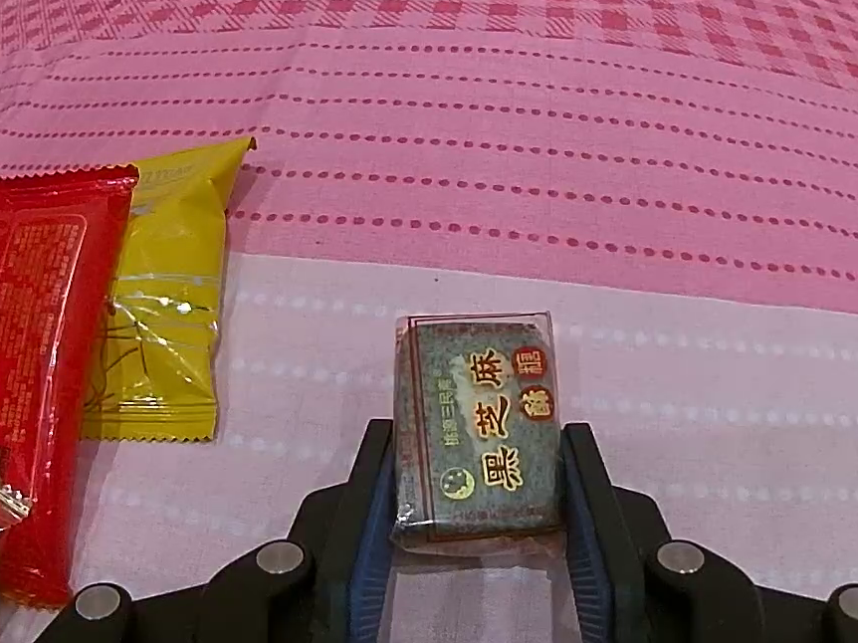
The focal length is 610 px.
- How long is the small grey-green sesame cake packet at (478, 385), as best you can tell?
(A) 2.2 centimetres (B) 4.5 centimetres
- (B)
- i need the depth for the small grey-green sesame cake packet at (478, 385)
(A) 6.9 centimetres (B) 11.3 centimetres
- (B)
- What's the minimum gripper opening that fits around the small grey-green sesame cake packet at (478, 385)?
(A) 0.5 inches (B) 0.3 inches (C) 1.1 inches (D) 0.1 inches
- (C)
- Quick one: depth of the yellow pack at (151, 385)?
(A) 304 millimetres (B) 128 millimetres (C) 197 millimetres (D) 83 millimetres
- (B)
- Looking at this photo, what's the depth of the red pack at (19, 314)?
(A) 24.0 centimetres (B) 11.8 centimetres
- (B)
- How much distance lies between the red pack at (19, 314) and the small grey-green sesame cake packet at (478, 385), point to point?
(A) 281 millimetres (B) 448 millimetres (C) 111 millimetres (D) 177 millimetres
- (C)
